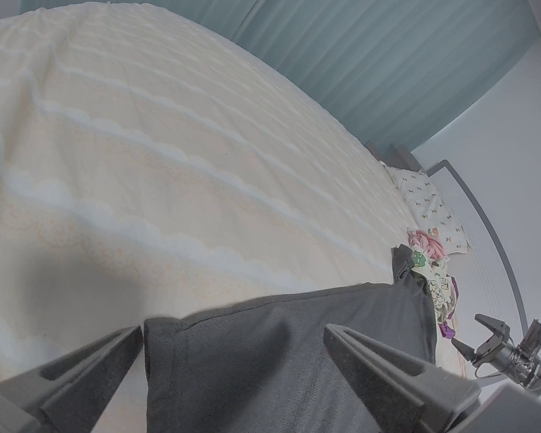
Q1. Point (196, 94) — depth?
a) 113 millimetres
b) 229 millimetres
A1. b) 229 millimetres

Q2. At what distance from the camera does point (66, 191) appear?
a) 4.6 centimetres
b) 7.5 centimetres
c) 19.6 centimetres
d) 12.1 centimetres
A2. b) 7.5 centimetres

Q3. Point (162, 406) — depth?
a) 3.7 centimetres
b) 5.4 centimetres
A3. b) 5.4 centimetres

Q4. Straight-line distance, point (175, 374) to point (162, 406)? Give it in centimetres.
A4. 1.6 centimetres

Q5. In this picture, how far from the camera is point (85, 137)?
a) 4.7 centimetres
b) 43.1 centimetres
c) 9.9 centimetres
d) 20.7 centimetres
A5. c) 9.9 centimetres

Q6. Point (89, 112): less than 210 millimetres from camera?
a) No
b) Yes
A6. b) Yes

